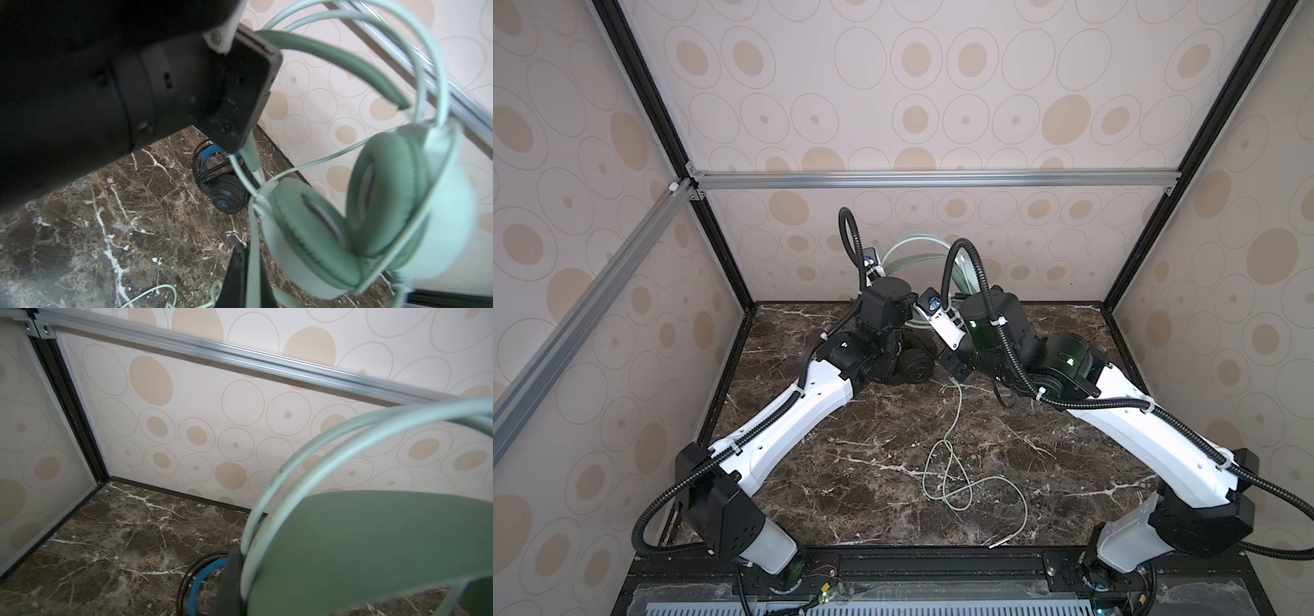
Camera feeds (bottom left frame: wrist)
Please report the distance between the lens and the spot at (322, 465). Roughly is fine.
6 centimeters
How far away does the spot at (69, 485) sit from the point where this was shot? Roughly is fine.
51 centimeters
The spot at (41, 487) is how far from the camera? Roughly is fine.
44 centimeters
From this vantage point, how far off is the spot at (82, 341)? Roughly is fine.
38 centimeters
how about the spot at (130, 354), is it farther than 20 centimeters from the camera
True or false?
True
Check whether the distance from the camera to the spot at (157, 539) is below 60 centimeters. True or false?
True
